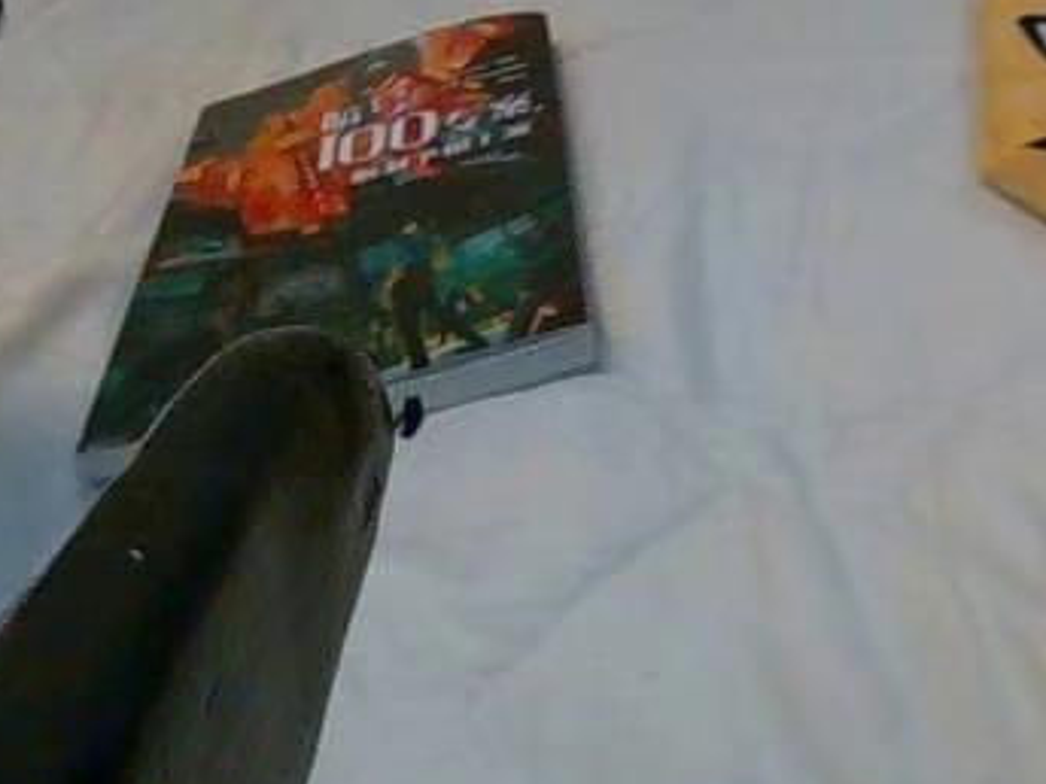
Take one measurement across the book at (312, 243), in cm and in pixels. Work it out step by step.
Real size ≈ 13.8 cm
Opposite edges: (141, 279), (572, 190)
Size in pixels = √((572 - 141)² + (279 - 190)²) = 440 px
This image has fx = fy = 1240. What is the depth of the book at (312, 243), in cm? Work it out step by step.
Distance from the camera = focal length · real size / size in pixels = 1240 · 13.8 / 440 = 38.9 cm
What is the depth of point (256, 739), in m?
0.075
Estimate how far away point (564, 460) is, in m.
0.304
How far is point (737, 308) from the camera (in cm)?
33.1
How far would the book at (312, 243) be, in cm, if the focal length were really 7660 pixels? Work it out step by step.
Distance from the camera = focal length · real size / size in pixels = 7660 · 13.8 / 440 = 240.2 cm
